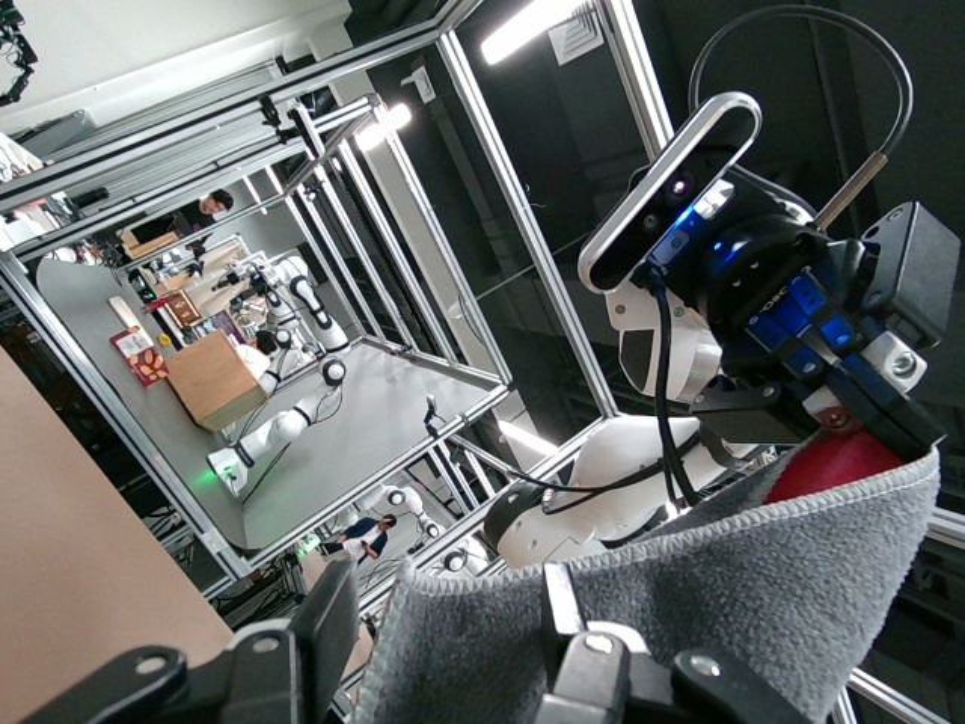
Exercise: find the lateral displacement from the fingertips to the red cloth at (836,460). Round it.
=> It comes to 5 inches right.
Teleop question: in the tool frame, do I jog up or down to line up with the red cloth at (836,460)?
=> The gripper should go up.
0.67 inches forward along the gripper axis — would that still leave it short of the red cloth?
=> yes
